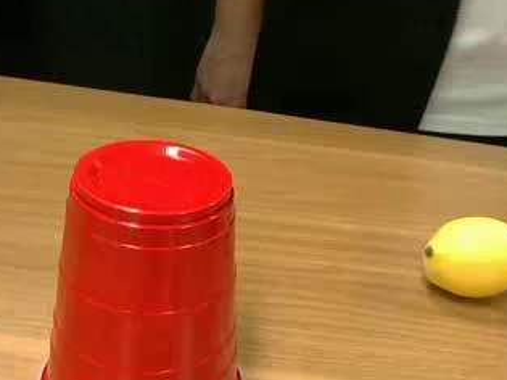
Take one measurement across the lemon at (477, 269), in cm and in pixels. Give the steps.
True size ≈ 4.8 cm
Edge pixels: (477, 218), (477, 297)
Size in the image = 297 − 218 = 79 px
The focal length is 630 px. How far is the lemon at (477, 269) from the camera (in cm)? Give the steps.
Distance from the camera = focal length × true size / size in the image = 630 × 4.8 / 79 = 38.3 cm
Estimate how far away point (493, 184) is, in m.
0.545
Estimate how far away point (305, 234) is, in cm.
43.4
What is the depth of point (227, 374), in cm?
27.6
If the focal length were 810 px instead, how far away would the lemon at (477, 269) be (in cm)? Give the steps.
Distance from the camera = focal length × true size / size in the image = 810 × 4.8 / 79 = 49.2 cm
